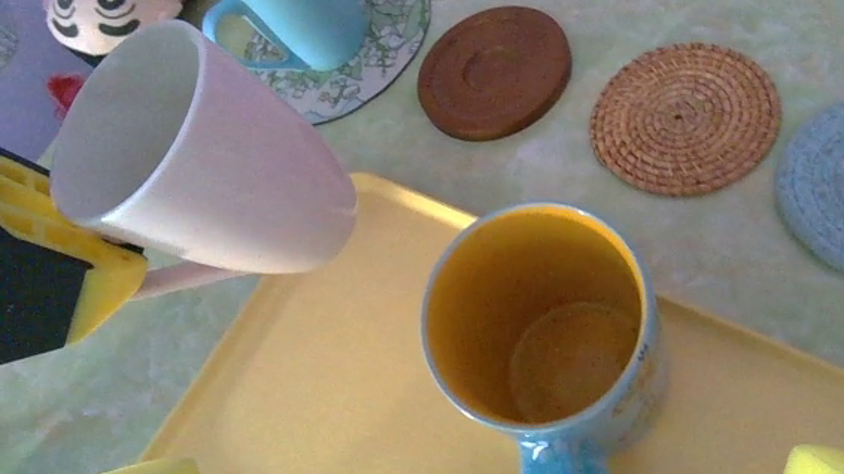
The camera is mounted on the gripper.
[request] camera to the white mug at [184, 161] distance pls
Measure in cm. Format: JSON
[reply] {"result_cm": 18.6}
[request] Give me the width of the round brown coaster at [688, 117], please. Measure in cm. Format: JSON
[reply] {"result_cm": 10.7}
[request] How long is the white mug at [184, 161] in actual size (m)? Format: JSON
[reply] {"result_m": 0.108}
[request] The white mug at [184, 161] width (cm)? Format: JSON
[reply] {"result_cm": 7.4}
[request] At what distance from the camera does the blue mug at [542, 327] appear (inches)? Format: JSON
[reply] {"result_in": 12.3}
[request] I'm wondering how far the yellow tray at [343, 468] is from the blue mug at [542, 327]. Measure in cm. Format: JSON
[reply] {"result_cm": 13.8}
